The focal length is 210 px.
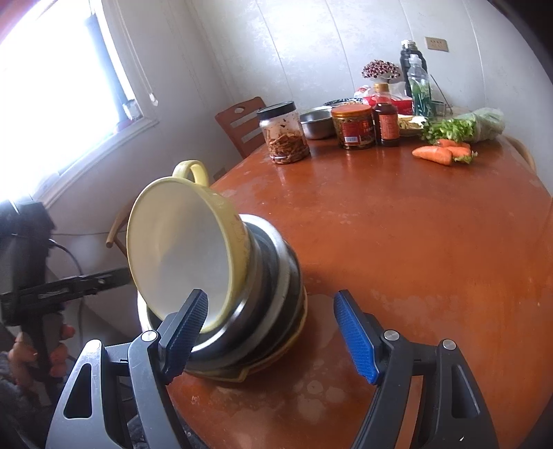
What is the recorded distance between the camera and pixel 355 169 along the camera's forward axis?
1.242 feet

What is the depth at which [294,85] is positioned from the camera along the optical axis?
1073 millimetres

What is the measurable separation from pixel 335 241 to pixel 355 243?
0.086 feet

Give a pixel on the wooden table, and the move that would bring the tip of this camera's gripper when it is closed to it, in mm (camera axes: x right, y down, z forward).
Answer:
(431,242), offset (190, -29, 75)

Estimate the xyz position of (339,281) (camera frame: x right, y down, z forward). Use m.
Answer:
(0.071, 0.048, 0.215)

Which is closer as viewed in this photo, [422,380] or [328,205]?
[422,380]

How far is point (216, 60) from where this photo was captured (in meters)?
1.113

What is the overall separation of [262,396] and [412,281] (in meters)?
0.182

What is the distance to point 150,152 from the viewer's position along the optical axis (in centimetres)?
95.8

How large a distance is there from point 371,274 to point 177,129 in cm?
127.5

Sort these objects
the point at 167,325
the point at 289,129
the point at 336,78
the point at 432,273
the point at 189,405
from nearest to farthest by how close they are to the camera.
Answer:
the point at 167,325, the point at 189,405, the point at 432,273, the point at 289,129, the point at 336,78

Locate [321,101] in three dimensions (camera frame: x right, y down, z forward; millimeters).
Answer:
(299, -814, 1074)

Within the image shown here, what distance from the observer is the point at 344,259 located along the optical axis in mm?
235

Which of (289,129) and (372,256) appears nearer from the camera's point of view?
(372,256)

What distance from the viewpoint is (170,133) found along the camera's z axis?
1.030m

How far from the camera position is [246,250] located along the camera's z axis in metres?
0.133

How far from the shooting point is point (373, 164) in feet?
1.226

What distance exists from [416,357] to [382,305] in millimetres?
127
